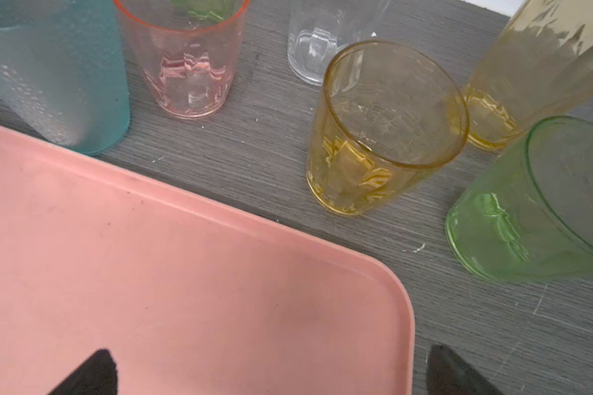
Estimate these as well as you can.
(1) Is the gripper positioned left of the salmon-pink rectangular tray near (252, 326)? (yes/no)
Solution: No.
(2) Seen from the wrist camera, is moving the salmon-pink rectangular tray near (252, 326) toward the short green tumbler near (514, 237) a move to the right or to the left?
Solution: Right.
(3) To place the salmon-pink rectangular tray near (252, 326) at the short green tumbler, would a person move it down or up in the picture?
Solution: Up.
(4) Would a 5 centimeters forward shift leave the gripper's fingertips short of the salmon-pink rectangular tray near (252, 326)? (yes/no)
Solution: Yes.
